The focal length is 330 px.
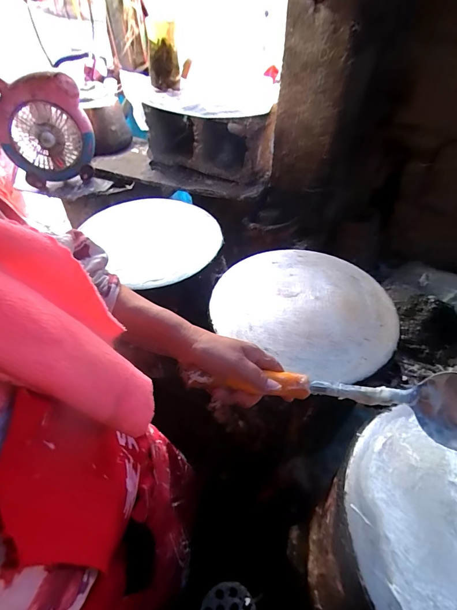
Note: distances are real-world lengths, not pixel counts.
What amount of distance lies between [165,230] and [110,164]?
35.0cm

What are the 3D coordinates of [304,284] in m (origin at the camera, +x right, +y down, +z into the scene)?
(0.166, -0.045, 0.726)

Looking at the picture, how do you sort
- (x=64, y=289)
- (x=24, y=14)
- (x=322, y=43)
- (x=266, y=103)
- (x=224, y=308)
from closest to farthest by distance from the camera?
1. (x=64, y=289)
2. (x=224, y=308)
3. (x=322, y=43)
4. (x=266, y=103)
5. (x=24, y=14)

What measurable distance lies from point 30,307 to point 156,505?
0.360 meters

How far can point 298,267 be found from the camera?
77.0 centimetres

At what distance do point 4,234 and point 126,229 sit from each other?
0.812 meters

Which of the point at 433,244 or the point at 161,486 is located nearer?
the point at 161,486

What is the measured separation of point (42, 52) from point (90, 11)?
0.225 meters

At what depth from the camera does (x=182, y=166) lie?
108.4cm

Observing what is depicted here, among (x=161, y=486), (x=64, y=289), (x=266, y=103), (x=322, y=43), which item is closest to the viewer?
(x=64, y=289)

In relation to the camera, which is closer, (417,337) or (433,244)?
(417,337)

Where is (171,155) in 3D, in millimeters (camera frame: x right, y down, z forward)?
(-186, -485, 1075)

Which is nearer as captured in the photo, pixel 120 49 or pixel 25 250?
pixel 25 250

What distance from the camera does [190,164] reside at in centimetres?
107.2

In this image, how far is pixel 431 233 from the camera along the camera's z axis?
101.8cm

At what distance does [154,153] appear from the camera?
109.4 centimetres

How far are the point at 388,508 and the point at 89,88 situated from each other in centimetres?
137.5

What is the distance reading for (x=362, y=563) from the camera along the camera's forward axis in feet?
1.288

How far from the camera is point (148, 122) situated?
1036 mm

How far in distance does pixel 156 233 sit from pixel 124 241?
104mm

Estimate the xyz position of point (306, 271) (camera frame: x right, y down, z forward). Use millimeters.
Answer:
(177, -77, 757)

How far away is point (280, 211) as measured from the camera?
102.0cm

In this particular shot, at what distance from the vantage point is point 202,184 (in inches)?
41.34
